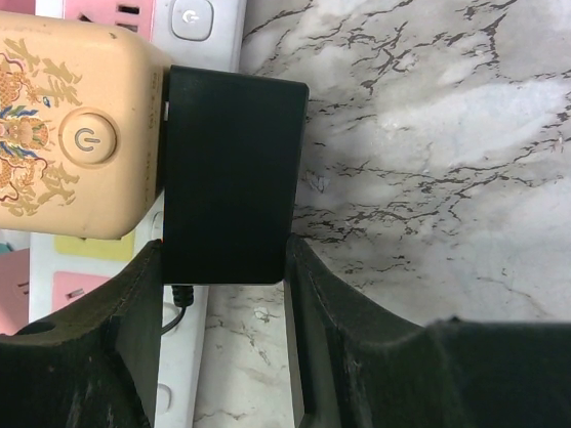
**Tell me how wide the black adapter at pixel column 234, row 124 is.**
Around 4.3 cm

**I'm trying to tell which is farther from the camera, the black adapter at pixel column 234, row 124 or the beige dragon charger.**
The black adapter

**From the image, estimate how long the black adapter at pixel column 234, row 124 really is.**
Around 7.2 cm

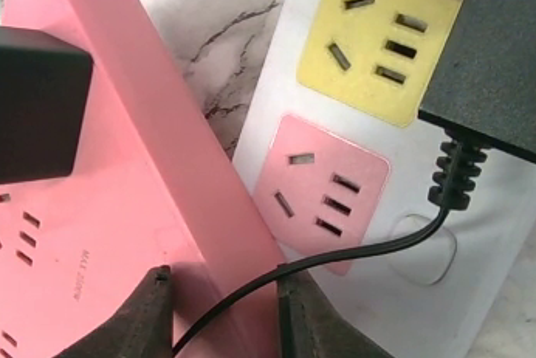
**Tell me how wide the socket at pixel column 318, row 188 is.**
Around 3.2 cm

